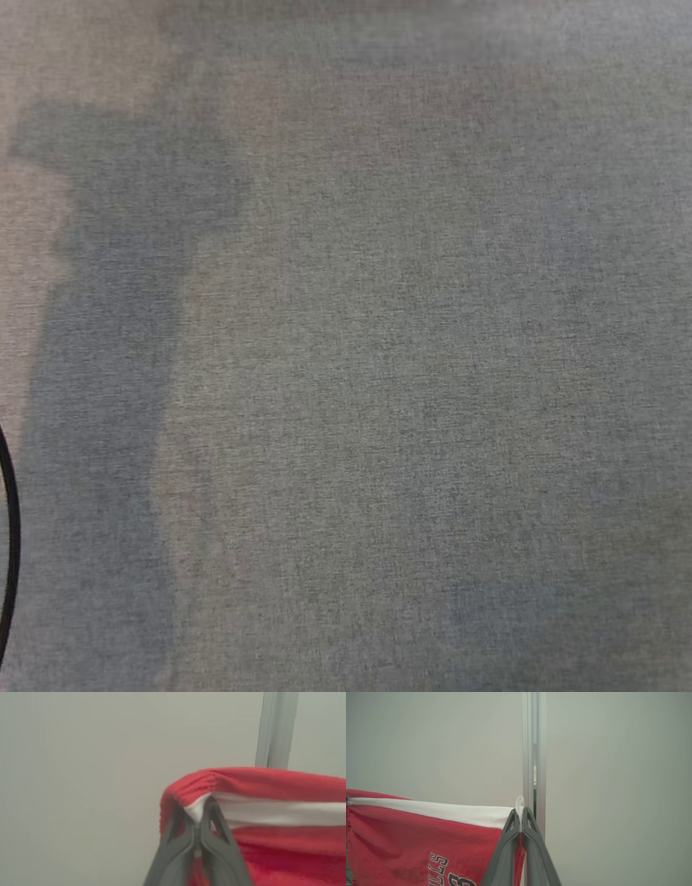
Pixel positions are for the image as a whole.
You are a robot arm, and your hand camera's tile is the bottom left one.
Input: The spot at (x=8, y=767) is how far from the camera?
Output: 36.2 cm
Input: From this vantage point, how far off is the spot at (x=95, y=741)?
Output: 38.7 cm
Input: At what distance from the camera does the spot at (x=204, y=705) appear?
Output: 42.1 cm
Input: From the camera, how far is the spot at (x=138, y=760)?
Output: 41.1 cm
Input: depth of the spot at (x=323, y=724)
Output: 43.4 cm
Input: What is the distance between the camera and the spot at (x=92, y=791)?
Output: 40.1 cm
